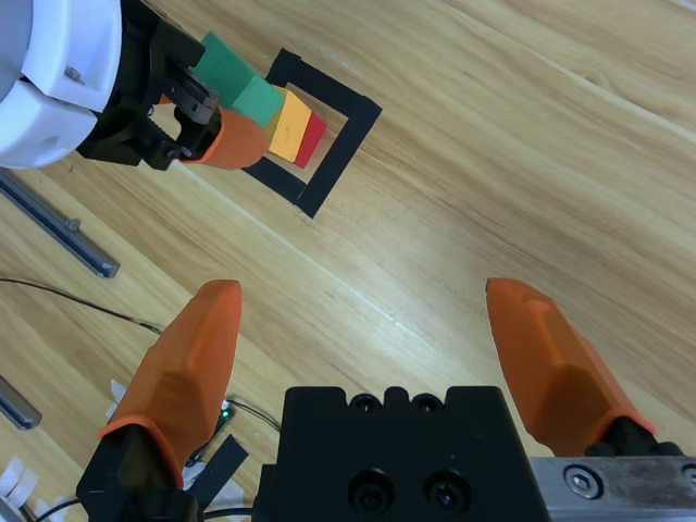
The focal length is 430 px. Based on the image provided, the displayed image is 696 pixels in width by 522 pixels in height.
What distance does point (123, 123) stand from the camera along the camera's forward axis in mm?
175

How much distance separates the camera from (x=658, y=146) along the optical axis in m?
0.281

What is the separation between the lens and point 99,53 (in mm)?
132

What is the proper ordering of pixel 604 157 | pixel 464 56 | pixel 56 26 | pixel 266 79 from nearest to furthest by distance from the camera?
pixel 56 26, pixel 604 157, pixel 464 56, pixel 266 79

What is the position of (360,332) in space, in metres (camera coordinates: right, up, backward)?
(0.010, -0.050, -0.343)

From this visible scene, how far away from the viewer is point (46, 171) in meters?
0.422

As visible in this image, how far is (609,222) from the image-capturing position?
29.2 cm

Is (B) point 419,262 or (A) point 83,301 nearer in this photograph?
(B) point 419,262

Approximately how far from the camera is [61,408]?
16.90 inches

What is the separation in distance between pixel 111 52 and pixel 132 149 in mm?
66

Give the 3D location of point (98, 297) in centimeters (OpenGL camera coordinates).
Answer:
(-24.3, -2.7, -41.1)

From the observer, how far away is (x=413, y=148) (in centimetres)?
32.5

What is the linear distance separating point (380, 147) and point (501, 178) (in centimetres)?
9.5

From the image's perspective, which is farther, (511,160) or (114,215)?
(114,215)

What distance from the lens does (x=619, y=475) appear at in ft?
0.236

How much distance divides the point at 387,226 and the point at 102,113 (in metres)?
0.212

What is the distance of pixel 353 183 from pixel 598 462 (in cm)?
28.7

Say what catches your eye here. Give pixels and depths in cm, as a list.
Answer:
- tape rectangle [338, 163]: 34.2 cm
